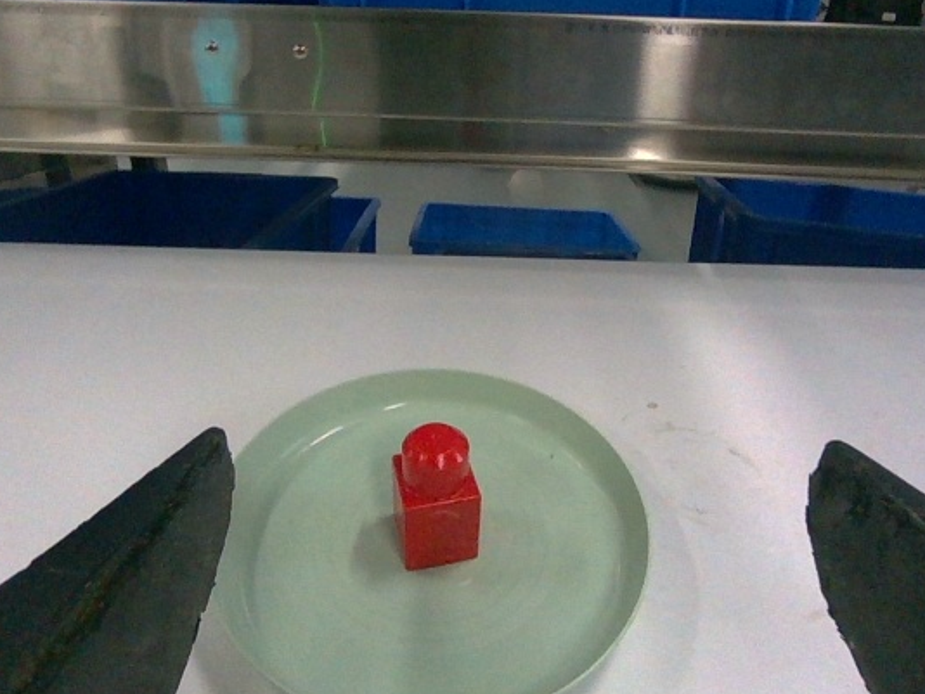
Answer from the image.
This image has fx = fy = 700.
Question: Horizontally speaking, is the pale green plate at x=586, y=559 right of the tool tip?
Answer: Yes

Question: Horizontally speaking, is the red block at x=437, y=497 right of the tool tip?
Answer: No

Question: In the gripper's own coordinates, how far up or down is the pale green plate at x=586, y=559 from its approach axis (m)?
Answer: down 0.174

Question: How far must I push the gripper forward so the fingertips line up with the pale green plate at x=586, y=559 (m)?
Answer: 0.125

